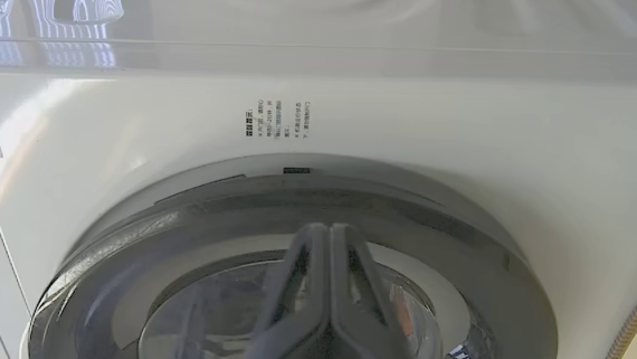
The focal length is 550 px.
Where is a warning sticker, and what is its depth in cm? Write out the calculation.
Location: (275, 116)
Opposite edges: (244, 117), (311, 121)
Apparent size = sqrt((311 - 244)**2 + (121 - 117)**2) = 67 px
Actual size ~ 4.6 cm
Distance from the camera = focal length * actual size / apparent size = 550 * 4.6 / 67 = 37.8 cm
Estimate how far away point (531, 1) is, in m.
0.481
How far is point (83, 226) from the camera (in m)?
0.425
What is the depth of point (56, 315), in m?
0.409
